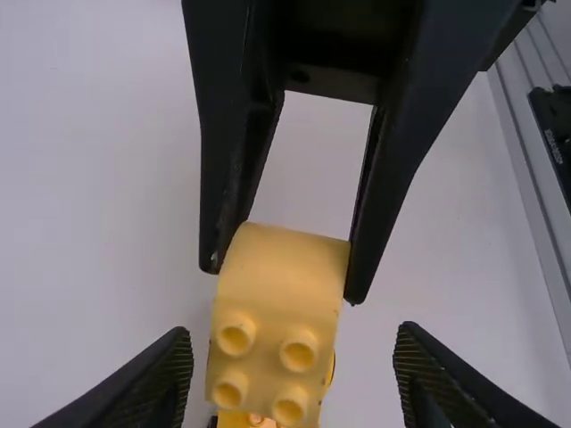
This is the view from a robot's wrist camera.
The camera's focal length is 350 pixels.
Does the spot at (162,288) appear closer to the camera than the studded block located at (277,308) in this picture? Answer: No
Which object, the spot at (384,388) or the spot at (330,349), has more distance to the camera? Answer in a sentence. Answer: The spot at (384,388) lies farther out.
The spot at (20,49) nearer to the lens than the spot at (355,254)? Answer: No
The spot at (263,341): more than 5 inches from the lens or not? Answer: No
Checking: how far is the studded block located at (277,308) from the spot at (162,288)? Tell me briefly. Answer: Around 6.1 inches.
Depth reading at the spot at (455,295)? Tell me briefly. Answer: Roughly 11.0 inches.
